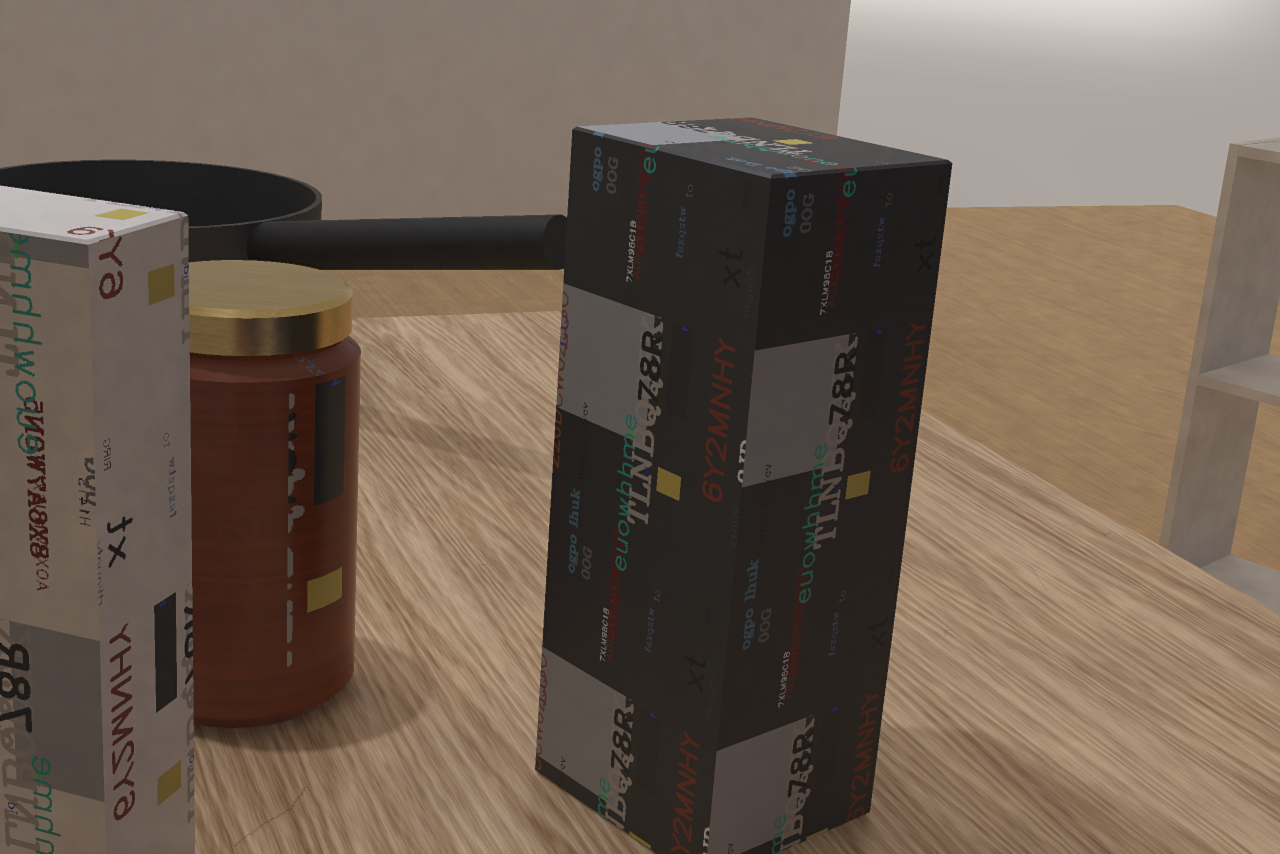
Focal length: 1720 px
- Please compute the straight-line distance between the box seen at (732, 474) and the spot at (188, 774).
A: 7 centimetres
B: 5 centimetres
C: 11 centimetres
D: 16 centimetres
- D
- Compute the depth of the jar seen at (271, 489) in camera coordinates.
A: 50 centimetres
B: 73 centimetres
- A
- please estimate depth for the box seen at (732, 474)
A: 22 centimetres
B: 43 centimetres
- B
